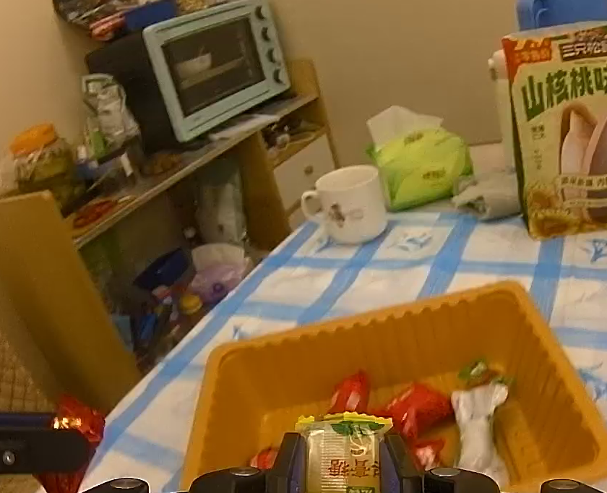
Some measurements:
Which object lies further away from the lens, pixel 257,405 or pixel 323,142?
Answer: pixel 323,142
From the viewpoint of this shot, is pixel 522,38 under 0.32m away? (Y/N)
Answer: N
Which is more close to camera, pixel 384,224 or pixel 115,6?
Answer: pixel 384,224
